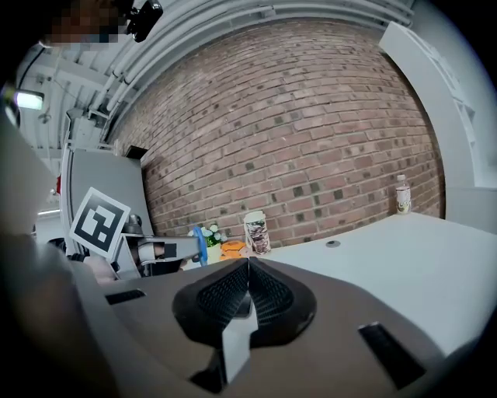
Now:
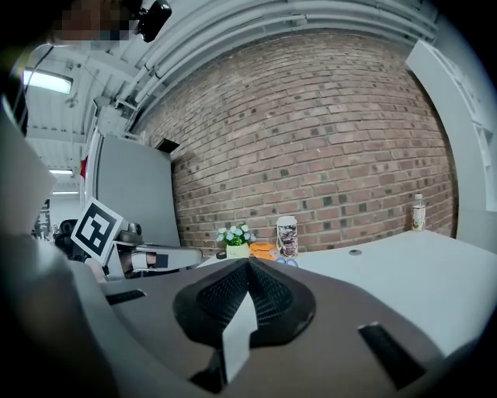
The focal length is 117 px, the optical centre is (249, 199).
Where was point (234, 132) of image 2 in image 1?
[198, 130]
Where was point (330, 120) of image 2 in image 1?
[295, 106]
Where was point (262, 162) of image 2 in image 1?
[226, 157]
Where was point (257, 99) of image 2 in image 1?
[220, 93]
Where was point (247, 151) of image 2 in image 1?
[211, 149]
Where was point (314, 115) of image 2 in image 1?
[278, 103]
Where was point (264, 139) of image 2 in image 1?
[227, 134]
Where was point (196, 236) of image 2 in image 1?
hidden
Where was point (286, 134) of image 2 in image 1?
[249, 126]
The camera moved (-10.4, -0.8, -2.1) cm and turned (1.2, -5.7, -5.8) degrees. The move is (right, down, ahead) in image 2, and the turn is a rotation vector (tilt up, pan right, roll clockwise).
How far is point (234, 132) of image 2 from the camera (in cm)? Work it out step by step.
Same point in image 1: (198, 130)
Lens distortion: too large to triangulate
Depth by eye ≈ 64.3 cm
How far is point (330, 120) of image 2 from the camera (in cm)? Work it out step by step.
Same point in image 1: (295, 106)
Lens distortion: too large to triangulate
Depth by eye ≈ 45.6 cm
